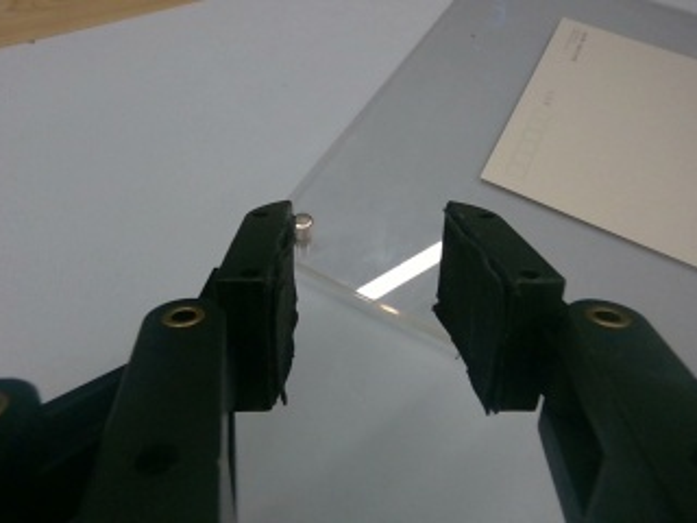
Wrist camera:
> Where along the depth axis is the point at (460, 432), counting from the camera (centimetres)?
Roughly 15.5 centimetres.
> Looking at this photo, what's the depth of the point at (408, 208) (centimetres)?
About 21.1 centimetres.
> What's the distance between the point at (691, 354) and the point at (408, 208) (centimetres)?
Estimated: 12.3 centimetres.
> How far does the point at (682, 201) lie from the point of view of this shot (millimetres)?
Roughly 229 millimetres from the viewpoint.
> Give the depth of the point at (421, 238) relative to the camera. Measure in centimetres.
Approximately 20.1 centimetres.
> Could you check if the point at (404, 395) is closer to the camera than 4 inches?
no
